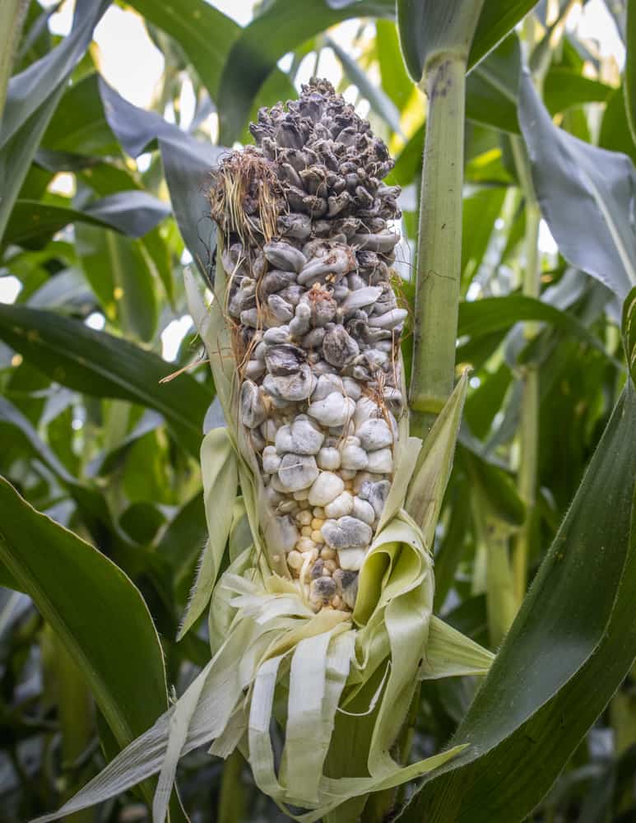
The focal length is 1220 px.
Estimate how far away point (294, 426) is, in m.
0.470
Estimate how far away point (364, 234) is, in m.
0.489
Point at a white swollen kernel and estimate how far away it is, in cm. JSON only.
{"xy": [252, 405], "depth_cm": 47.6}
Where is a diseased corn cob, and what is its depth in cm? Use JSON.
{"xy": [315, 332], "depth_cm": 47.1}
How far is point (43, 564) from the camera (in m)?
0.486
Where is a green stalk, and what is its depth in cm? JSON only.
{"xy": [528, 380], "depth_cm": 87.9}
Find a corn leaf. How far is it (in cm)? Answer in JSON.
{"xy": [178, 169], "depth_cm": 64.5}
